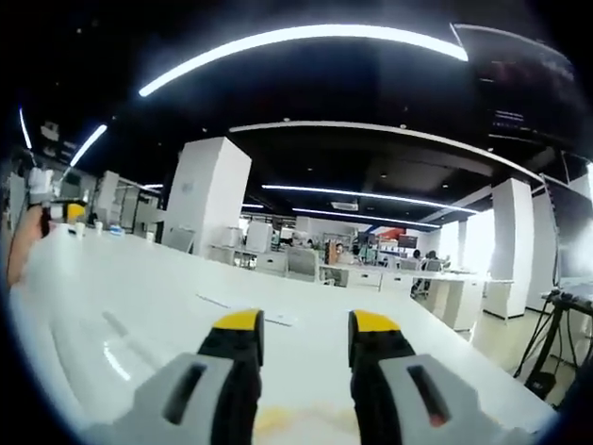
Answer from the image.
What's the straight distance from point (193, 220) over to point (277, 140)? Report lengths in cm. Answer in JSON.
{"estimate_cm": 200.6}
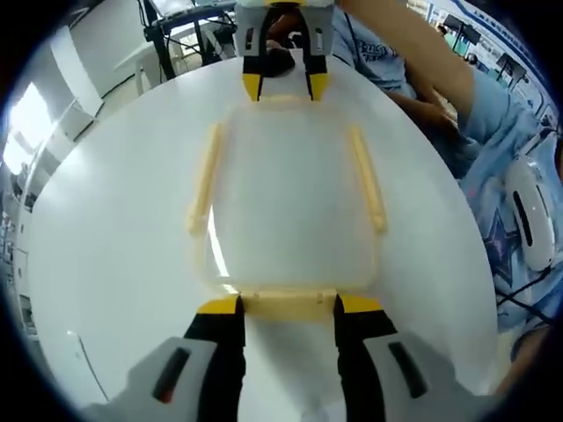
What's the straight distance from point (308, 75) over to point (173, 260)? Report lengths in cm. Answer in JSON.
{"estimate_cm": 22.9}
